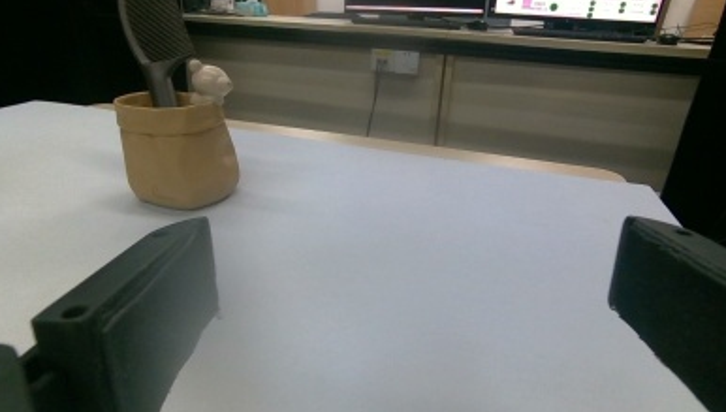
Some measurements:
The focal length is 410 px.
Looking at this photo, what's the depth of point (328, 196)?
=> about 13.6 inches
between point (446, 379) and point (642, 298) which is further from camera
=> point (446, 379)
need distance point (527, 213) to point (367, 4)
=> about 67.6 inches
Estimate the extra distance from the camera to point (478, 34) compared with point (420, 358).
=> about 42.9 inches
Could you work out the distance between point (478, 34) and point (446, 379)?
=> about 51.4 inches
i need the depth for point (367, 4)
=> about 70.3 inches
How far is point (420, 358) from point (328, 196)?
=> about 7.2 inches
Depth reading at point (527, 213)?
=> about 12.7 inches
